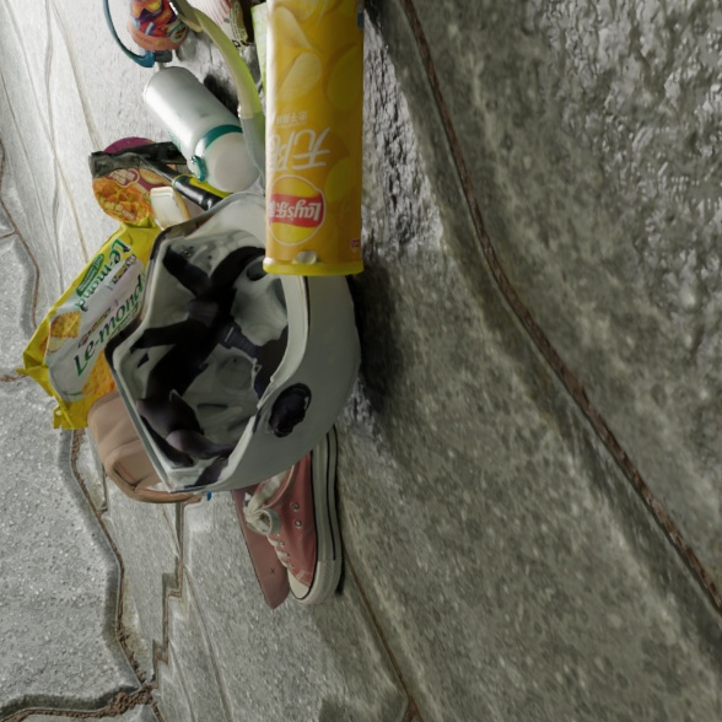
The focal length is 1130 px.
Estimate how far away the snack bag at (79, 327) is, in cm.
132.6
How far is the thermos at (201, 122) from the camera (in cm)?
114.7
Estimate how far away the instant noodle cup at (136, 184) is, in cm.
148.4
